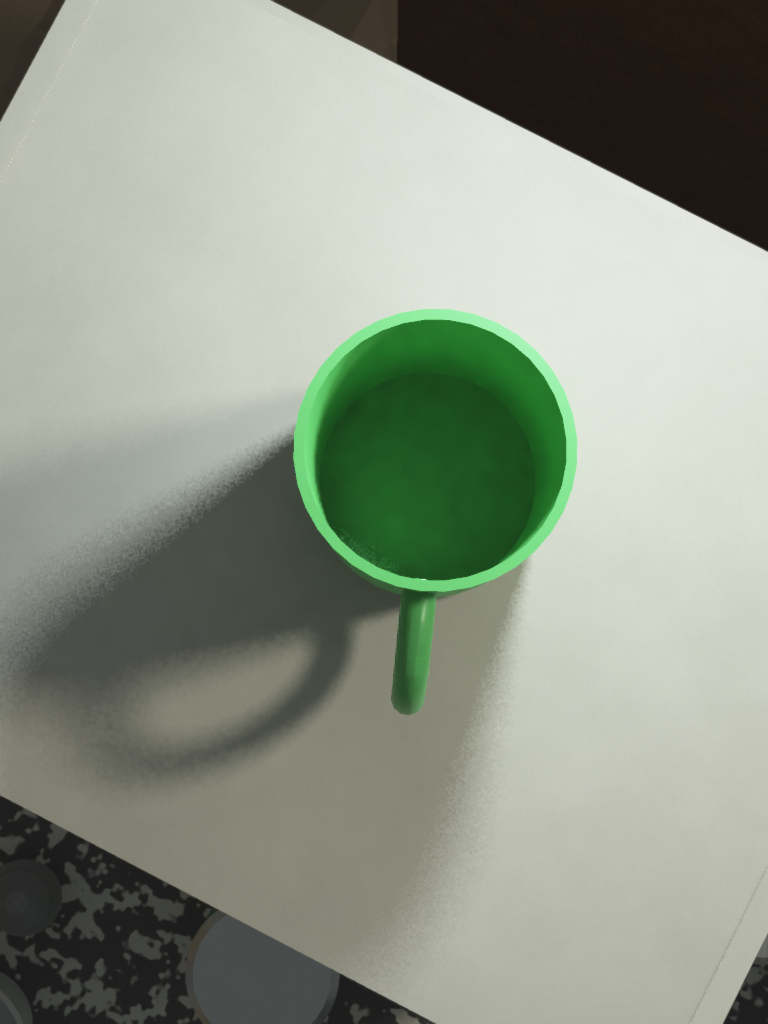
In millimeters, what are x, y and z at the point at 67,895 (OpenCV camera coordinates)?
(-170, 206, 988)

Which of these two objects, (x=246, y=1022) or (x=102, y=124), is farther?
(x=246, y=1022)

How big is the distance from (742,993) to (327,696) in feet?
1.529

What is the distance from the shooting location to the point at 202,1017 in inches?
34.55

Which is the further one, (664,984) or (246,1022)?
(246,1022)

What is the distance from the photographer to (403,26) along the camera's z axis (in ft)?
4.762

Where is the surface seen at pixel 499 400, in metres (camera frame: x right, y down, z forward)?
(0.039, -0.038, 0.619)

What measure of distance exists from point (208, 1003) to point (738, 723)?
0.368 m

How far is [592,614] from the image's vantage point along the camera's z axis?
619 mm

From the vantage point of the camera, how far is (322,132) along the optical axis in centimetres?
62.9

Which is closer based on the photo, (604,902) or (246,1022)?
(604,902)

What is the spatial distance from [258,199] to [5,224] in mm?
87

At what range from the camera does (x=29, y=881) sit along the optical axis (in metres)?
0.954

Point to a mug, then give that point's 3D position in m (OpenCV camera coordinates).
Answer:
(433, 463), at (0.017, -0.016, 0.618)

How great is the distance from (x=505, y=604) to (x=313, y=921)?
4.86 inches

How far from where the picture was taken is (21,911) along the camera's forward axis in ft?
3.114

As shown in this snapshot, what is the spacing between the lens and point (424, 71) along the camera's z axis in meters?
1.537

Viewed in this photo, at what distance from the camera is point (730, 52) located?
3.823 feet
